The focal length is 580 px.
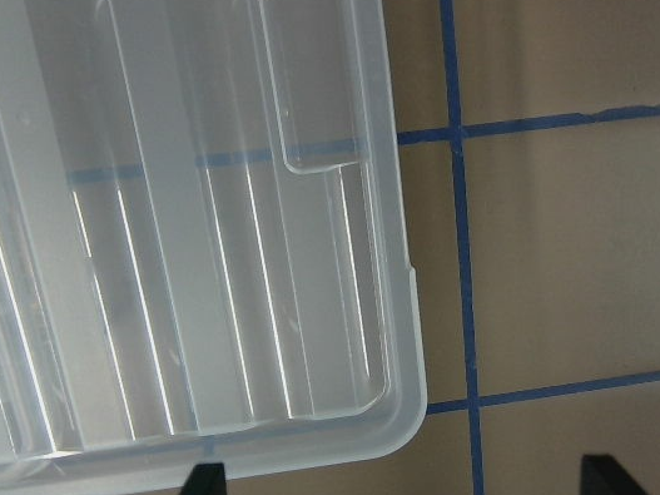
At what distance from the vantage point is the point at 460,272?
0.489m

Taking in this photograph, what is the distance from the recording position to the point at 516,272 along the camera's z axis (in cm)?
49.0

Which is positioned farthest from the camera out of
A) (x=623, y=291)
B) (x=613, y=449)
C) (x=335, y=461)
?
(x=613, y=449)

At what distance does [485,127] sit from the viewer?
464mm

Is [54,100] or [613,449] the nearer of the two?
[54,100]

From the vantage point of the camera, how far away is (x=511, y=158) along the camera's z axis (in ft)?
1.541

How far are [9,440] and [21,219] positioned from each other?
182 mm

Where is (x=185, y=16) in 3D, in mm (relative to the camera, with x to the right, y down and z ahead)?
(-106, -170, 440)

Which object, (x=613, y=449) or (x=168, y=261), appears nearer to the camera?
(x=168, y=261)

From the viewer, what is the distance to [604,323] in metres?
0.503

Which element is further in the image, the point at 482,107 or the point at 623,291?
the point at 623,291

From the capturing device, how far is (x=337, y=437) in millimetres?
327

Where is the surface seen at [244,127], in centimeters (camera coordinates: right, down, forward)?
(-6.6, -9.3, 45.8)

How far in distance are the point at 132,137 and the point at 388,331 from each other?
0.262 meters

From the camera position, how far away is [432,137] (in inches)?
18.27

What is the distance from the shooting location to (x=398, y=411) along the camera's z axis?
315 millimetres

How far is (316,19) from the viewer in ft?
1.452

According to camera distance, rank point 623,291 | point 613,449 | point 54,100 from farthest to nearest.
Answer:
point 613,449
point 623,291
point 54,100

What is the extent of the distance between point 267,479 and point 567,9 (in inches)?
18.43

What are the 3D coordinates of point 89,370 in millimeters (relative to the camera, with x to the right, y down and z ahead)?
(-198, 102, 488)

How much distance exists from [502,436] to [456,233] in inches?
7.74

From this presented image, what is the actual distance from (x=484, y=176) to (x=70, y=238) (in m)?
0.333

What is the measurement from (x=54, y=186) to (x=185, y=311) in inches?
5.47
